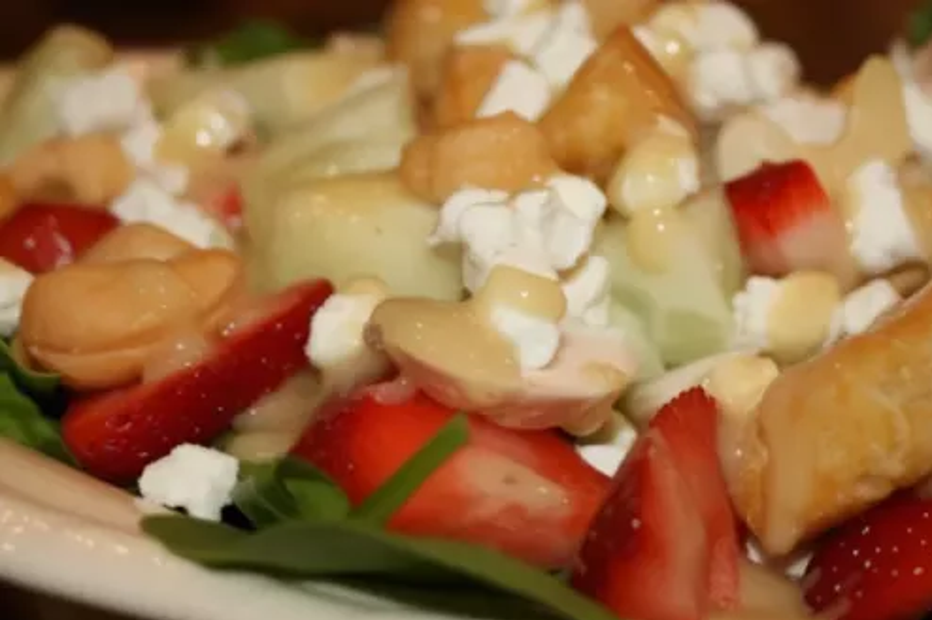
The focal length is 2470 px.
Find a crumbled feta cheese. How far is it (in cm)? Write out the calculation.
Location: (168, 213)
Endpoints: (121, 195), (231, 242)
Size in pixels = √((231 − 121)² + (242 − 195)²) = 120 px
Real size ≈ 1.6 cm
Distance from the camera = focal length × real size / size in pixels = 2470 × 1.6 / 120 = 32.9 cm
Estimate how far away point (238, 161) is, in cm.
35.0
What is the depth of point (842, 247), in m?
0.32
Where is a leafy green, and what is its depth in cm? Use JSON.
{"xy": [397, 566], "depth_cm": 26.0}
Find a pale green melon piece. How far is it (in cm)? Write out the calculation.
Location: (357, 238)
Endpoints: (272, 223), (457, 255)
Size in pixels = √((457 − 272)² + (255 − 223)²) = 188 px
Real size ≈ 2.4 cm
Distance from the camera = focal length × real size / size in pixels = 2470 × 2.4 / 188 = 31.5 cm
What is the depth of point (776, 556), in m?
0.29
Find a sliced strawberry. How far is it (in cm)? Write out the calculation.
Location: (472, 483)
Endpoints: (310, 430), (593, 517)
Size in pixels = √((593 − 310)² + (517 − 430)²) = 296 px
Real size ≈ 3.4 cm
Distance from the camera = focal length × real size / size in pixels = 2470 × 3.4 / 296 = 28.4 cm
